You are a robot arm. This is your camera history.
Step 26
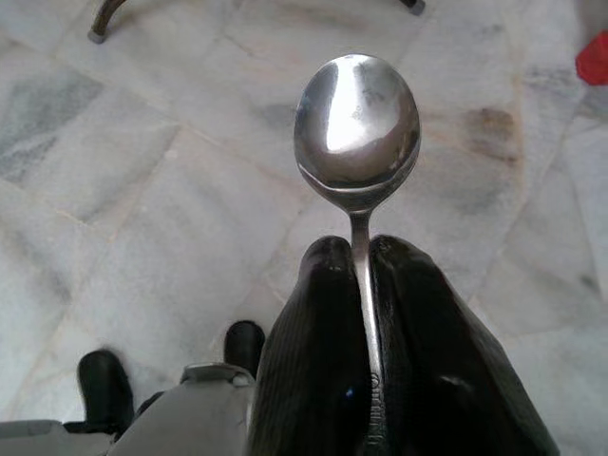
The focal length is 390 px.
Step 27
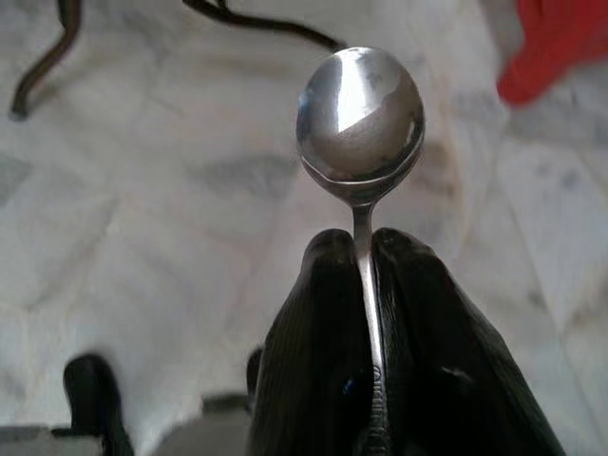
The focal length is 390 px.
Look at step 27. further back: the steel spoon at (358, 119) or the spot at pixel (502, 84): the spot at pixel (502, 84)
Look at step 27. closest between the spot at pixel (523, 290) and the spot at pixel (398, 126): the spot at pixel (398, 126)
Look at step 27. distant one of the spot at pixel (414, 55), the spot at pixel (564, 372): the spot at pixel (414, 55)
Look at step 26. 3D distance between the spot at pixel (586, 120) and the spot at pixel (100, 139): 35.9in
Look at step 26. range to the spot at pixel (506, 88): 28.6in
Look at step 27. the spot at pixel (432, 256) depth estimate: 3.0in
